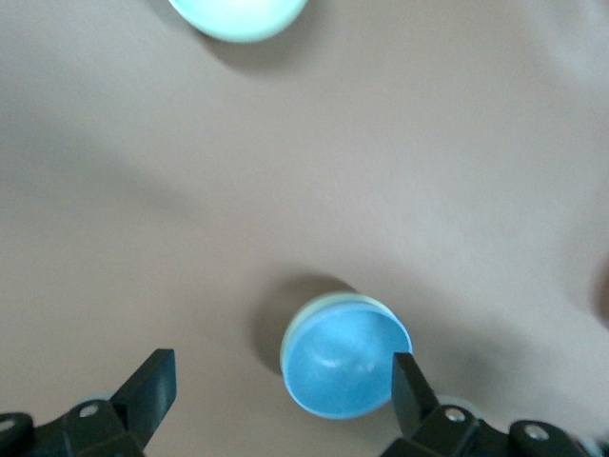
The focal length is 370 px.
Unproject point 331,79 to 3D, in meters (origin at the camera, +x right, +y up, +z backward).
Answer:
(0.025, 0.157, -0.376)

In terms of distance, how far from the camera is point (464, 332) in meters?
0.462

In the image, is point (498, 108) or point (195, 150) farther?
point (498, 108)

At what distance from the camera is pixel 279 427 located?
45.2 cm

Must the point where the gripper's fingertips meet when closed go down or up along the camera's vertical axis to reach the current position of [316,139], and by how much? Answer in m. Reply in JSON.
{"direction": "up", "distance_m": 0.160}

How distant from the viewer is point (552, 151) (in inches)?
16.86

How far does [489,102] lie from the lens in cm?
40.5

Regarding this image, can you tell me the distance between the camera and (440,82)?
393 mm

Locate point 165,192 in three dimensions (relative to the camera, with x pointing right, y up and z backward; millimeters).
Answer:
(-145, 41, -376)

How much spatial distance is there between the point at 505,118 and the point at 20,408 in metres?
0.623

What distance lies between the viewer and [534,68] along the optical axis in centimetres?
40.4

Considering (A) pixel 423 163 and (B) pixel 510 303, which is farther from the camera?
(B) pixel 510 303

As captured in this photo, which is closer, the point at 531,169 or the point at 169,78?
the point at 169,78

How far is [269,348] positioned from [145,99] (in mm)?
297

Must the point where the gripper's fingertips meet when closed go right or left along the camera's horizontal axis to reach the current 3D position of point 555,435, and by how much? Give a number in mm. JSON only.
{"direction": "right", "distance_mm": 74}

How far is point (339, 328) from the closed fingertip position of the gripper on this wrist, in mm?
256

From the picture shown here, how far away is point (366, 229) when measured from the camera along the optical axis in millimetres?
415

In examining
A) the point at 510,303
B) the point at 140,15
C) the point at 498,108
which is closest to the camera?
the point at 140,15

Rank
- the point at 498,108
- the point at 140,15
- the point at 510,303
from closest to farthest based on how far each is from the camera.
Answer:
1. the point at 140,15
2. the point at 498,108
3. the point at 510,303

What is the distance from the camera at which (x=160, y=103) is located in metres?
0.358

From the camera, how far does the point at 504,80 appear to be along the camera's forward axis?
1.320ft

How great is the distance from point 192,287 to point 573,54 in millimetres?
493

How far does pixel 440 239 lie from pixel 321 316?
0.579ft

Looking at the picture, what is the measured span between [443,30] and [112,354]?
19.55 inches

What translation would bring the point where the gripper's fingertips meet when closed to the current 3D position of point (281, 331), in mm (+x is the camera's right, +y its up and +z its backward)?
(-20, -52, -261)

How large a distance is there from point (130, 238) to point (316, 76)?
25.3 cm

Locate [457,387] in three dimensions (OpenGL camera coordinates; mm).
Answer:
(195, -203, -478)
